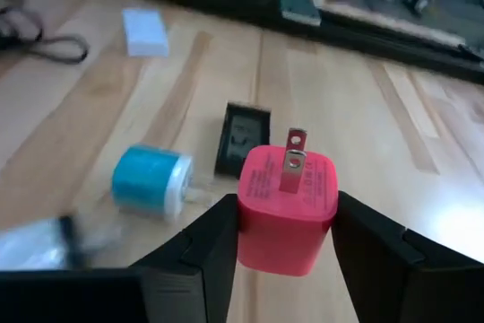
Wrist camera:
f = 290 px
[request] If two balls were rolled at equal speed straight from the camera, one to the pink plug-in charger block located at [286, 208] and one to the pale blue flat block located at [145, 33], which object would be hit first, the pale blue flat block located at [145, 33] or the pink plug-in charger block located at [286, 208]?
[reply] The pink plug-in charger block.
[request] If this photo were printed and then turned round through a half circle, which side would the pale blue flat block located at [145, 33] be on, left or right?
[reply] Right.
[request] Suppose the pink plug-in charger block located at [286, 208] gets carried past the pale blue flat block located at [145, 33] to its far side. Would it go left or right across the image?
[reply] Left.
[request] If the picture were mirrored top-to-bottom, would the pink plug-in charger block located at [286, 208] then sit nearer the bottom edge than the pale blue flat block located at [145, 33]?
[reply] No.
